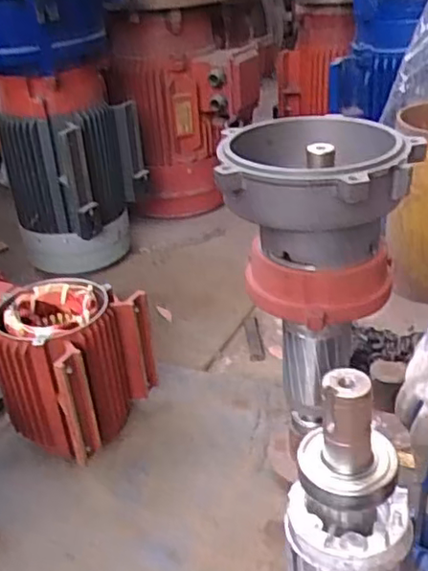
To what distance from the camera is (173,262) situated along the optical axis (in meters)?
1.467

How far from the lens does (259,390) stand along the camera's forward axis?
1.034 meters

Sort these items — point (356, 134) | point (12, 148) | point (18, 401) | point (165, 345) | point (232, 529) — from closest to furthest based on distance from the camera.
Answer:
point (356, 134) < point (232, 529) < point (18, 401) < point (165, 345) < point (12, 148)

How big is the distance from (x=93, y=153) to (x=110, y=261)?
0.256 m

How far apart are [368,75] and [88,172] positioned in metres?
0.631

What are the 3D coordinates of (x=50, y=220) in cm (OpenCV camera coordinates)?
(-35.3, -13.9, 135.7)

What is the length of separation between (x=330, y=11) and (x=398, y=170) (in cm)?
129.0

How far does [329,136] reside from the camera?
717 mm

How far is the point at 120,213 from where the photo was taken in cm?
145.2

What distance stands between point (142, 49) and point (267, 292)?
3.178ft

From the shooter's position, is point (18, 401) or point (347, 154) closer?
point (347, 154)

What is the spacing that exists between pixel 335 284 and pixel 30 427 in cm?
51.0

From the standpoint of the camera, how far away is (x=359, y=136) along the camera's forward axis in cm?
70.8

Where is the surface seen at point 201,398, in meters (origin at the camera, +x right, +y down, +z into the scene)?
(-0.020, 0.182, 1.026)

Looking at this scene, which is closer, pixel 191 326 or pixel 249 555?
pixel 249 555

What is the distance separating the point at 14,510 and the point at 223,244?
0.829 meters

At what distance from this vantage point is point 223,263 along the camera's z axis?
1.456 meters

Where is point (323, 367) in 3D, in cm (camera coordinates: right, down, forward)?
(12.8, 9.6, 74.8)

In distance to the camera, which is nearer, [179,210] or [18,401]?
[18,401]

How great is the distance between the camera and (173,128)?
5.064 feet

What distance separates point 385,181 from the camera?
60.0 centimetres

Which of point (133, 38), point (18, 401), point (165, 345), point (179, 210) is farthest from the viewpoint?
point (179, 210)

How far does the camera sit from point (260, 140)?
2.431 feet
